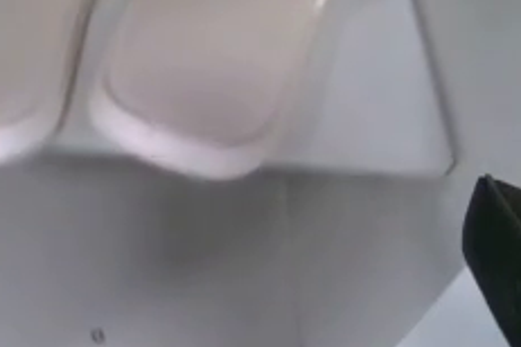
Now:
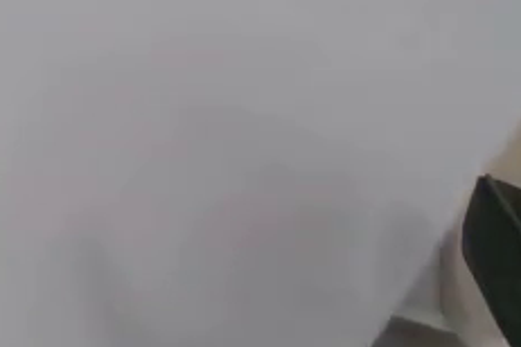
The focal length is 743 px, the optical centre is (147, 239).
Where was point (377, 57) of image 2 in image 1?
out of view
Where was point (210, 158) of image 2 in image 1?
out of view
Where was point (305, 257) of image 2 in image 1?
out of view
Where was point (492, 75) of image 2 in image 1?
out of view
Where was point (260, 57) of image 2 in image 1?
out of view
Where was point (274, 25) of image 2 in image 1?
out of view
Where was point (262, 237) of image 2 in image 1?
out of view
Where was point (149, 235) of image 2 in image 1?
out of view
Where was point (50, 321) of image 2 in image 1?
out of view
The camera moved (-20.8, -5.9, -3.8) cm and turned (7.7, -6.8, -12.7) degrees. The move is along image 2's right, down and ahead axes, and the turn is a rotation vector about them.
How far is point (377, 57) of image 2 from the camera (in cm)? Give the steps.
In image 1: out of view, so can't triangulate
Estimated depth: about 18.4 cm
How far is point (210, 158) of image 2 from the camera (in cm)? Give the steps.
In image 1: out of view, so can't triangulate
Estimated depth: about 21.7 cm
